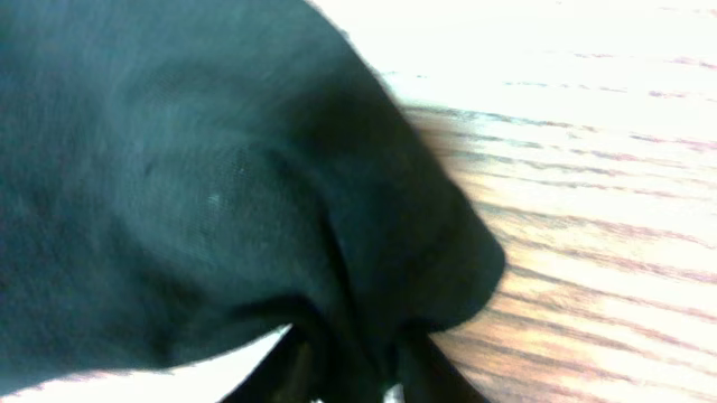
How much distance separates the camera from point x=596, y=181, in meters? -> Around 0.089 meters
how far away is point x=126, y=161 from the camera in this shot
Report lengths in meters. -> Around 0.103 meters
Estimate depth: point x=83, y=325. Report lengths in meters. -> Around 0.117 meters
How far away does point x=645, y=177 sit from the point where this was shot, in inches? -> Around 3.5 inches
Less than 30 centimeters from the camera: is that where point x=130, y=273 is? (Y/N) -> Y
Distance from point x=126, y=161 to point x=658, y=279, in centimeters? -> Around 14.6 centimeters
